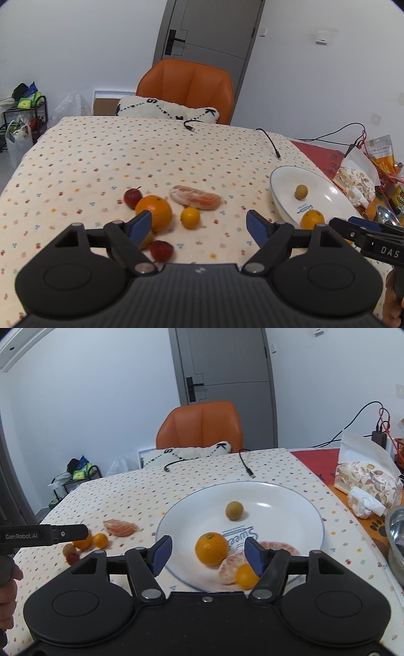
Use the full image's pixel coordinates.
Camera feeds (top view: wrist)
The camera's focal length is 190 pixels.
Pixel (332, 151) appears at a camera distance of 27.5 inches.
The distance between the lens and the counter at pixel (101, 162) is 11.2 inches.
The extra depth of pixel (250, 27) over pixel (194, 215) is 45.4 inches.
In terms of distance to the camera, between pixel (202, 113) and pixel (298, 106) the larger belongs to pixel (298, 106).
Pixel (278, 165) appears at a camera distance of 16.6 inches.
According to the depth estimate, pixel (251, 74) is 60.9 inches from the camera.
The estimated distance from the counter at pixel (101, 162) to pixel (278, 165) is 14.8 inches.
